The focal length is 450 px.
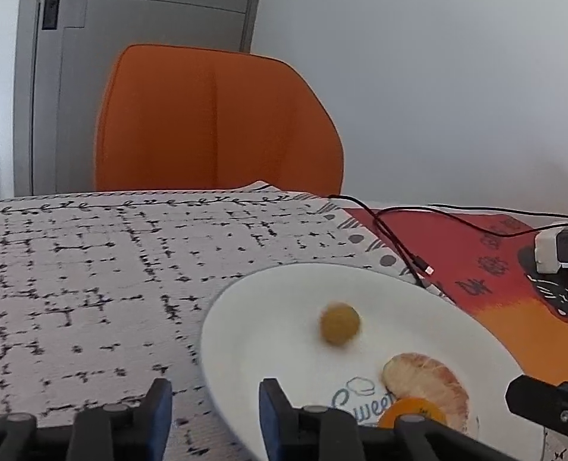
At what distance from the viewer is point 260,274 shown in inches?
11.02

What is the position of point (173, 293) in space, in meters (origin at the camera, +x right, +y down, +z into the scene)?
(-0.077, 0.043, 0.301)

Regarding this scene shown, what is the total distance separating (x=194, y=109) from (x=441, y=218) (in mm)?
436

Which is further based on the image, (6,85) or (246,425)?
(6,85)

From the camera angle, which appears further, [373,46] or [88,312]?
[373,46]

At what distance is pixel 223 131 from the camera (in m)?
0.78

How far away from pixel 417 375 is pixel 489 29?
0.87 m

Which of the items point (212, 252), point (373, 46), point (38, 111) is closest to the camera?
point (212, 252)

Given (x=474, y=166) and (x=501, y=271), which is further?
(x=474, y=166)

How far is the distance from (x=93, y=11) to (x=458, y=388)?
157.4cm

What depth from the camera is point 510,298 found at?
455mm

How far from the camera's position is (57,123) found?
1419 millimetres

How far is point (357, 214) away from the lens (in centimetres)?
55.7

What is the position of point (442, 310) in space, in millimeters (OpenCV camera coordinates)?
(115, 55, 302)

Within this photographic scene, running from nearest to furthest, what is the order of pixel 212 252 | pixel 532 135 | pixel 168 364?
pixel 168 364 → pixel 212 252 → pixel 532 135

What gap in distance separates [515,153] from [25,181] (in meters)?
1.55

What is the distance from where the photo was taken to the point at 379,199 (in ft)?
3.84

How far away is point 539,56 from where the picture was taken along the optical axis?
0.74 meters

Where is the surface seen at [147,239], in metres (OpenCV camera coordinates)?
(-0.114, 0.007, 0.358)

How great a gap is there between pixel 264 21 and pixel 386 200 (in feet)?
3.00

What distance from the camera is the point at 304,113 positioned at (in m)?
0.83

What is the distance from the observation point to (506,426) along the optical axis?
21.9cm

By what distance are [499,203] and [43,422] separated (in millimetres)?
905
